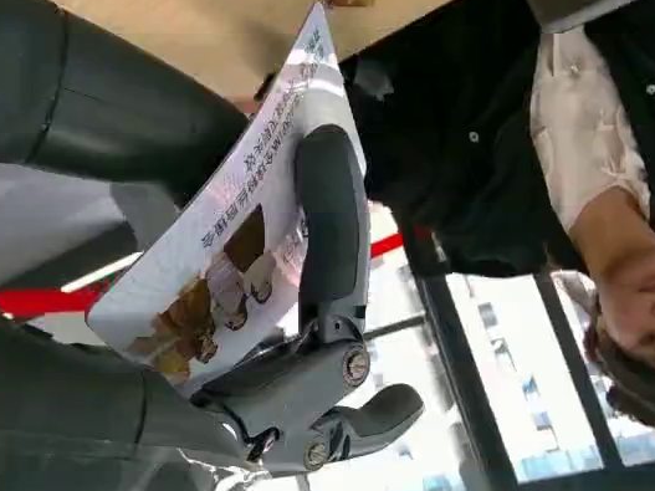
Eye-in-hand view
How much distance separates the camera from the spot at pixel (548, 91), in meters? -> Looks like 0.687 meters.
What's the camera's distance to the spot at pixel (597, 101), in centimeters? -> About 68.1 centimeters from the camera.
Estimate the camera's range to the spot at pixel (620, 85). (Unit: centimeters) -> It's roughly 69.2 centimeters from the lens.
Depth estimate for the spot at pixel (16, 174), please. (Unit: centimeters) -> Close to 216.8 centimeters.
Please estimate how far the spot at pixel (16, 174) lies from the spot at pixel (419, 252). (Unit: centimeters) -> 186.3 centimeters
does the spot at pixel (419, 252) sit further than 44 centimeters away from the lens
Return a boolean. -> True
